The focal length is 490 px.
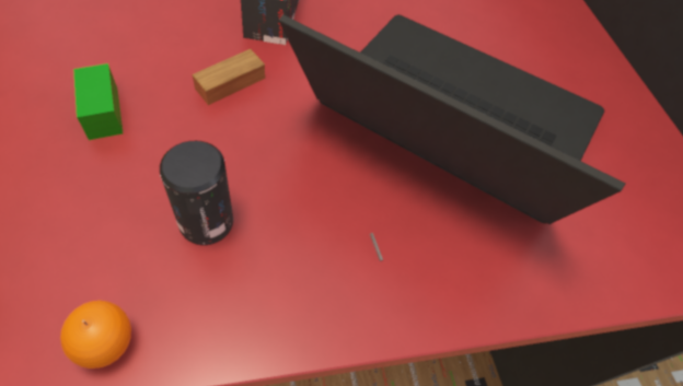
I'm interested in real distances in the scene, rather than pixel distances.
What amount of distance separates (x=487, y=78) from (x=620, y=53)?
0.816ft

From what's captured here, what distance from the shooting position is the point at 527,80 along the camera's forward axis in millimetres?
757

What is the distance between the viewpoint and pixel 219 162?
1.589 feet

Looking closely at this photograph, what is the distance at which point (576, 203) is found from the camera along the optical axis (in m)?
0.506

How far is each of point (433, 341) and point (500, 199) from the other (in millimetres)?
212

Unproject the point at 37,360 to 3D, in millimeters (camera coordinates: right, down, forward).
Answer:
(-311, 172, 475)

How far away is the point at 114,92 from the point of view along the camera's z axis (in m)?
0.640

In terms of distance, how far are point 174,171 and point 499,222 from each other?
0.398 m

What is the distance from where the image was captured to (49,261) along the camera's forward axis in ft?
1.744

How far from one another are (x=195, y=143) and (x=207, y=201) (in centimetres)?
6.2

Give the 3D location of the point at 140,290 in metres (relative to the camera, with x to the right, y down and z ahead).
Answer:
(-0.224, 0.108, 0.527)

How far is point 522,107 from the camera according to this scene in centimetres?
72.5

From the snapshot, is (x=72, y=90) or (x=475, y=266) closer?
(x=475, y=266)

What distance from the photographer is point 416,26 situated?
0.800 metres

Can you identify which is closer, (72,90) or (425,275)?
(425,275)

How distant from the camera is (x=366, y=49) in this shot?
2.491 ft
